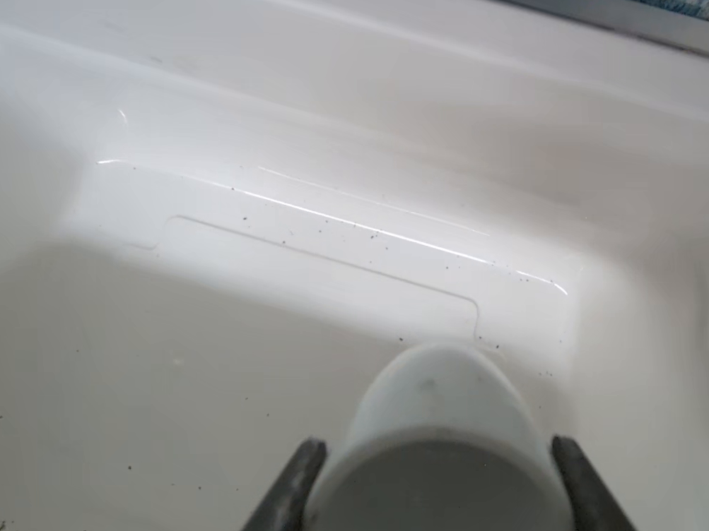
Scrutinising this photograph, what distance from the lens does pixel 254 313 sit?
26.6 centimetres

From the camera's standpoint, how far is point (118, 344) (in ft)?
0.905

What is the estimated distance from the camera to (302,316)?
0.263 meters

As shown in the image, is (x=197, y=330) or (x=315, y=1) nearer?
(x=315, y=1)

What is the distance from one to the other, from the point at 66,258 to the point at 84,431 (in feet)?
0.271

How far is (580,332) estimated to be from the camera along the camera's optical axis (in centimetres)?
24.0

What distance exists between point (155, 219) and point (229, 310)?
0.061m

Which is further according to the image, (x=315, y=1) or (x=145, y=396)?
(x=145, y=396)

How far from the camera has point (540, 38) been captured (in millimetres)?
88

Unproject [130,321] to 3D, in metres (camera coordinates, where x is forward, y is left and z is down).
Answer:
(0.276, 0.111, 0.024)

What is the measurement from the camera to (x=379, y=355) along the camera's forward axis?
25.5 centimetres

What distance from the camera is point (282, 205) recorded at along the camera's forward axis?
0.867ft

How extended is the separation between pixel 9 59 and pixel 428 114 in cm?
15.6

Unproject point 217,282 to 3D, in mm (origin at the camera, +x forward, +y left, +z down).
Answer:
(270, 69, 6)

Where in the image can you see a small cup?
(435, 524)

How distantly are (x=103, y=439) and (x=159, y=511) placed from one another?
0.142 ft

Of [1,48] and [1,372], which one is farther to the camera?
[1,372]

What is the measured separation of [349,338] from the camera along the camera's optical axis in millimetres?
258
